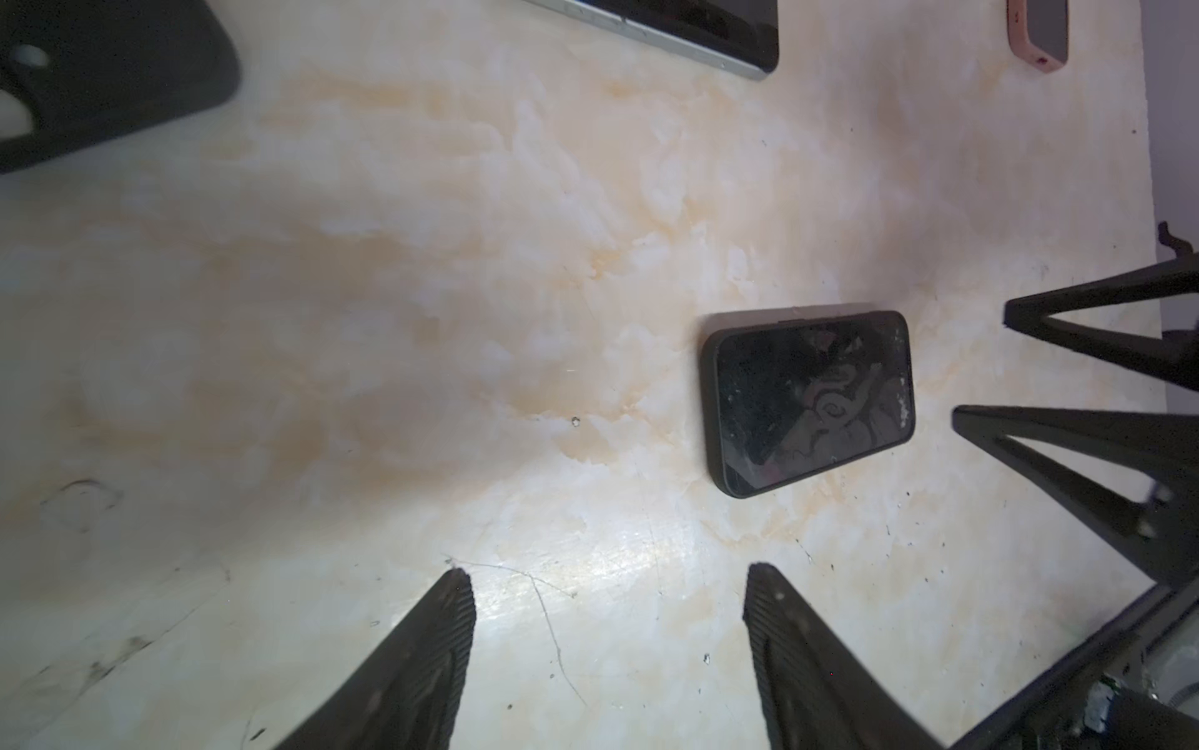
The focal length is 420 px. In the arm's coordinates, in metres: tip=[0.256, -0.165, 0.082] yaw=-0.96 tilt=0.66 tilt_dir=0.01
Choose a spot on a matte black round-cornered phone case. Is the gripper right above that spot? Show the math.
Matte black round-cornered phone case: pixel (707, 403)
Where the gripper would land: (524, 510)
Offset right in the image ≈ 0.086 m
Offset up in the image ≈ 0.037 m
Image right, in the arm's axes = (cos(yaw), sin(yaw)) = (cos(-0.96), sin(-0.96)) = (0.574, -0.819)
Image up, in the arm's axes = (-sin(yaw), cos(yaw)) = (0.819, 0.574)
Move = offset right × image right + offset up × image up = 0.086 × (0.574, -0.819) + 0.037 × (0.819, 0.574) = (0.080, -0.049) m
New position = tip + move = (0.256, -0.165) + (0.080, -0.049) = (0.336, -0.214) m
Length of the move = √(0.080² + (-0.049)²) = 0.094 m
Lined up (within 0.02 m)? 0.094 ≥ 0.02, so no
